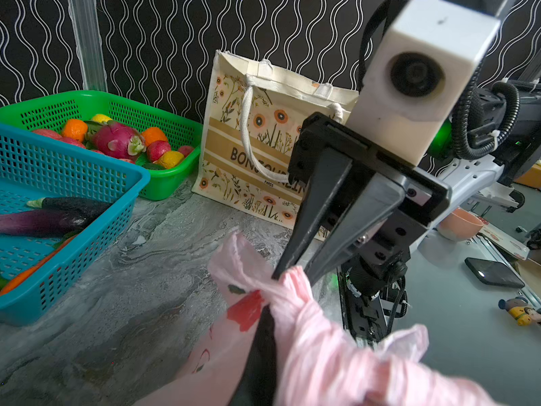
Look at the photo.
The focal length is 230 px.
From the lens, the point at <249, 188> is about 537 millimeters away.
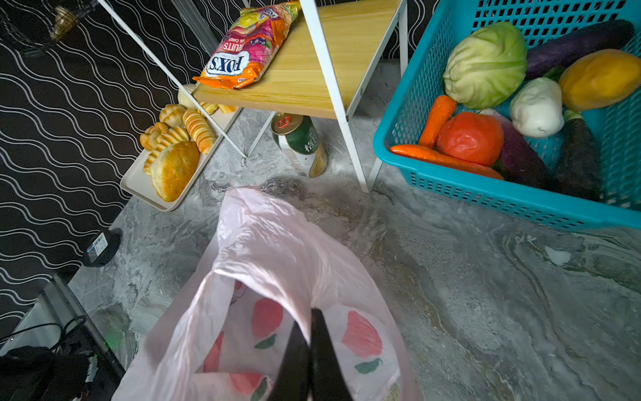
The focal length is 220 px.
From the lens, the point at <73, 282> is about 519 millimeters away.
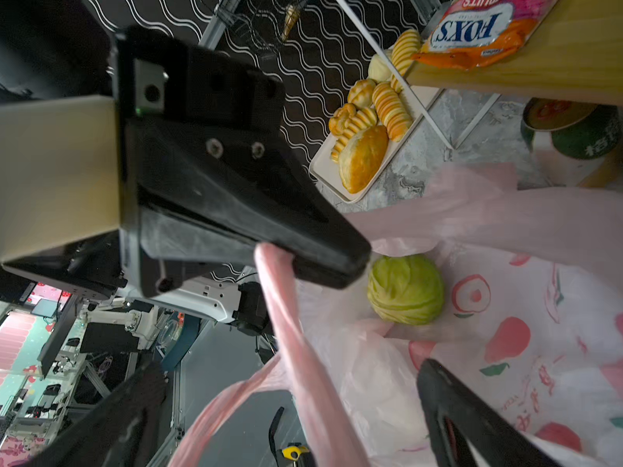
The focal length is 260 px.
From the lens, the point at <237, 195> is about 77 millimeters away.
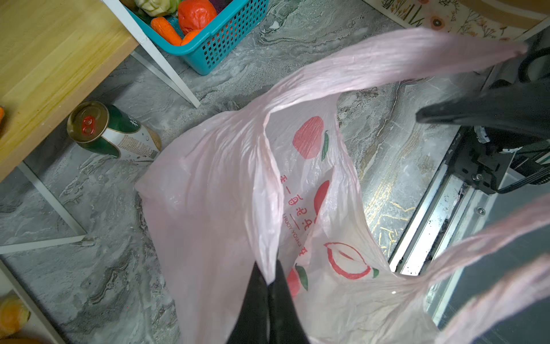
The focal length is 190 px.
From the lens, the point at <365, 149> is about 339 millimeters away.
